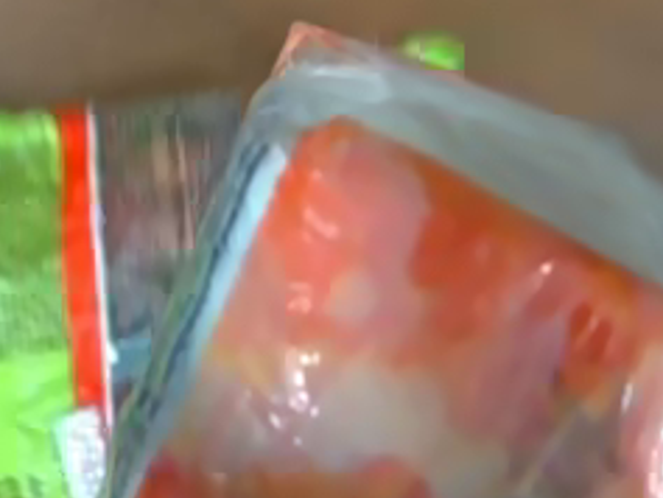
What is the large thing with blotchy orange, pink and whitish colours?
It looks like a package wrapped in clear, glossy plastic.
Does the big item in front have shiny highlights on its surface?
Yes, it does.
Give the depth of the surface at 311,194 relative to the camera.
Roughly 6.1 cm
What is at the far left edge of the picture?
It looks like part of a bright green package with a red stripe along its side.
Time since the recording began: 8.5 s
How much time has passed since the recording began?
8.5 seconds have passed since the recording began.
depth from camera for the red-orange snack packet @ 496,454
Roughly 6.0 cm
